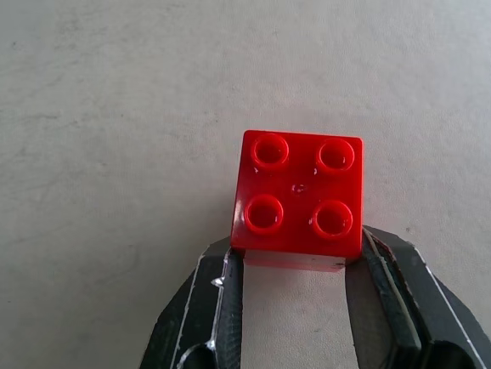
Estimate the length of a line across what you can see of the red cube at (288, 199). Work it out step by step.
Physical size ≈ 3.1 cm
Opposite edges: (235, 196), (362, 205)
Apparent size = √((362 - 235)² + (205 - 196)²) = 127 px
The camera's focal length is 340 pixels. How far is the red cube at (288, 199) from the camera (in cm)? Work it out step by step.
Distance from the camera = focal length × physical size / apparent size = 340 × 3.1 / 127 = 8.3 cm
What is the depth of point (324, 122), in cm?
12.8
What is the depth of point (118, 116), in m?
0.127
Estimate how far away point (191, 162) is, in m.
0.122
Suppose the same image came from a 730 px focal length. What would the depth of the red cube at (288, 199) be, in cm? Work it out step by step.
Distance from the camera = focal length × physical size / apparent size = 730 × 3.1 / 127 = 17.8 cm
